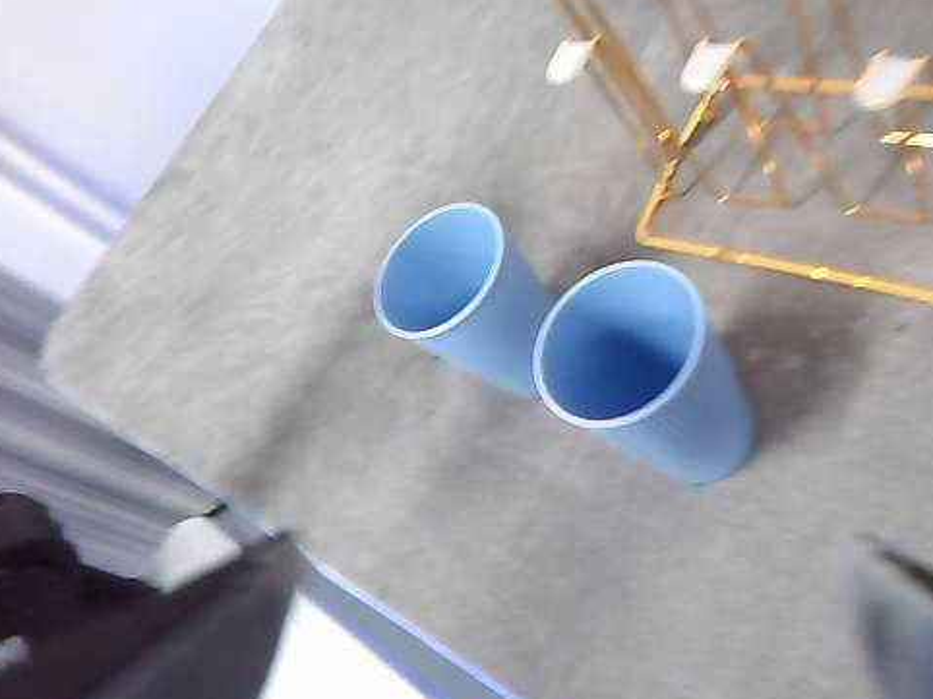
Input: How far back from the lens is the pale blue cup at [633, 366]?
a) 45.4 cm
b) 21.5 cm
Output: a
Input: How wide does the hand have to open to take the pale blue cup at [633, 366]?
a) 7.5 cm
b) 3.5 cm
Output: a
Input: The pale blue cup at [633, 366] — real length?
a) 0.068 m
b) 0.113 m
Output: b
